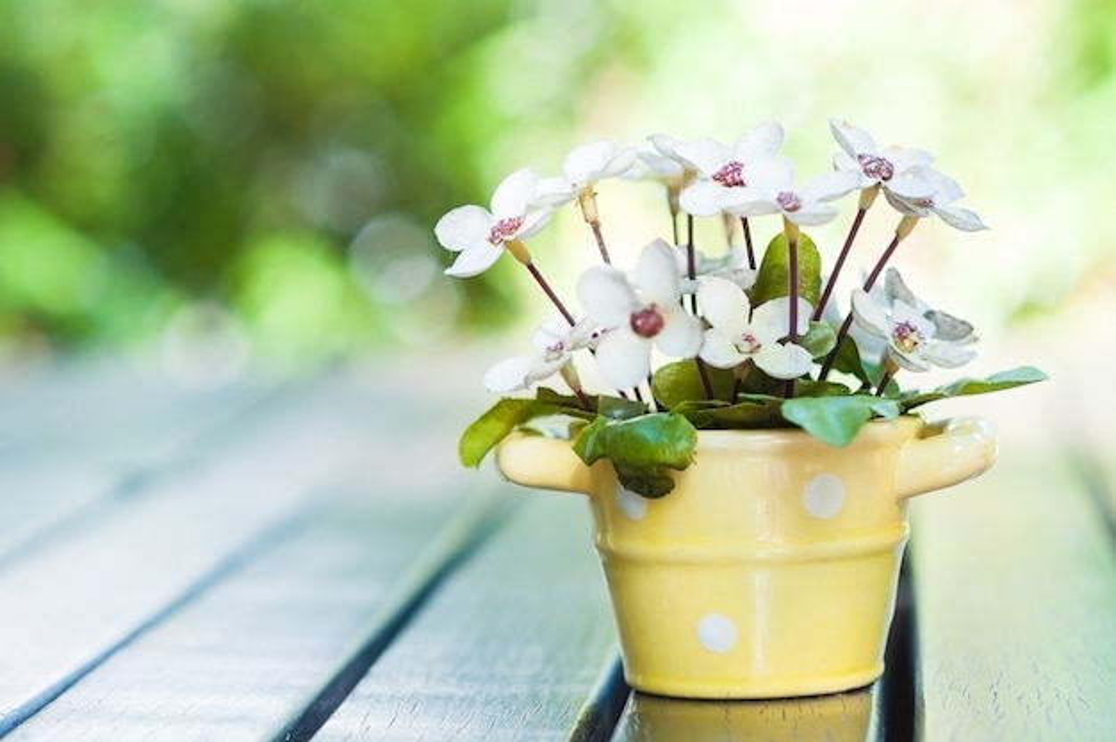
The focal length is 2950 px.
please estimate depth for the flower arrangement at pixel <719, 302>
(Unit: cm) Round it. 63
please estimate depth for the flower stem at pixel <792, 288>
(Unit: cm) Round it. 62
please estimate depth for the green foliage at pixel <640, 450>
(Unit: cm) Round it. 62
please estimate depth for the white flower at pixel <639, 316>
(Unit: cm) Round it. 61
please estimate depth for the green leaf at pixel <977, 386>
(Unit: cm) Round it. 63
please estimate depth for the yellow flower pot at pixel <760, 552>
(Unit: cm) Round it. 63
